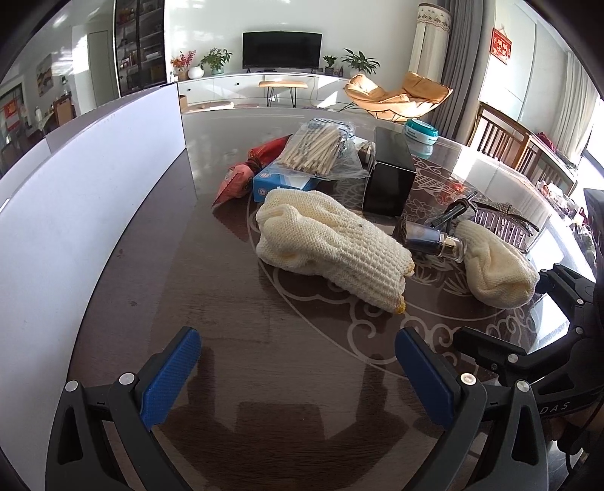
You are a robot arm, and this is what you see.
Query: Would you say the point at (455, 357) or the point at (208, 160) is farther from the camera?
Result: The point at (208, 160)
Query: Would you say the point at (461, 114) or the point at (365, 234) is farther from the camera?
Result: The point at (461, 114)
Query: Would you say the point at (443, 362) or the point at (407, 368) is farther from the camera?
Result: The point at (407, 368)
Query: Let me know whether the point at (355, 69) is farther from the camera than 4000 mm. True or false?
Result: False
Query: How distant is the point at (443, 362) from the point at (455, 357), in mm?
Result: 71 mm
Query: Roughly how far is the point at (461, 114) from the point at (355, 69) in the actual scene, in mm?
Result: 1269 mm
